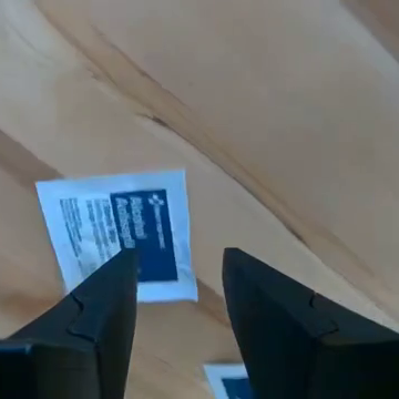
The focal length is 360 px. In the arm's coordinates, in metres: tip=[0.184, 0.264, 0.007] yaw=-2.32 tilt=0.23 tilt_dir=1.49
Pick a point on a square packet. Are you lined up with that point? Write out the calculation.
Square packet: pixel (118, 232)
Going straight down, the gripper lands at: (187, 228)
Offset right in the picture ≈ -0.025 m
Offset up in the picture ≈ -0.004 m
Picture right, in the arm's axes = (cos(yaw), sin(yaw)) = (cos(-2.32), sin(-2.32)) = (-0.681, -0.732)
Picture up, in the arm's axes = (-sin(yaw), cos(yaw)) = (0.732, -0.681)
Move = offset right × picture right + offset up × picture up = -0.025 × (-0.681, -0.732) + (-0.004) × (0.732, -0.681) = (0.014, 0.021) m
New position = tip + move = (0.184, 0.264) + (0.014, 0.021) = (0.198, 0.285) m
Distance to move = √(0.014² + 0.021²) = 0.025 m
Lined up (within 0.02 m)? 0.025 ≥ 0.02, so no
